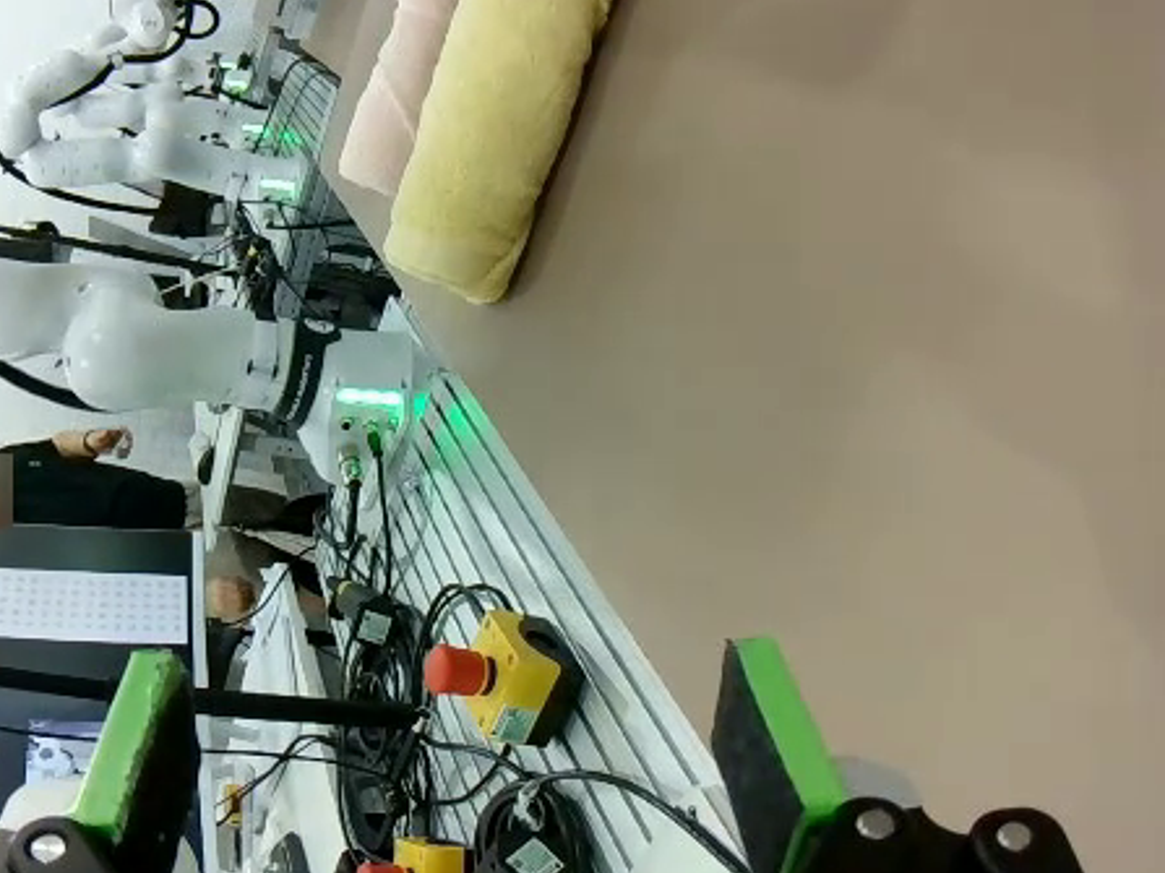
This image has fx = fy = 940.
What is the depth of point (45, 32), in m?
4.057
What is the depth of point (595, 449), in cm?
43.8
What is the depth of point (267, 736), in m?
1.292
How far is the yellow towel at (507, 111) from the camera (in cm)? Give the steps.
True size ≈ 8.2 cm
Edge pixels: (430, 85), (566, 132)
Size in pixels = √((566 − 430)² + (132 − 85)²) = 144 px
Depth = focal length × true size / size in pixels = 940 × 8.2 / 144 = 53.5 cm
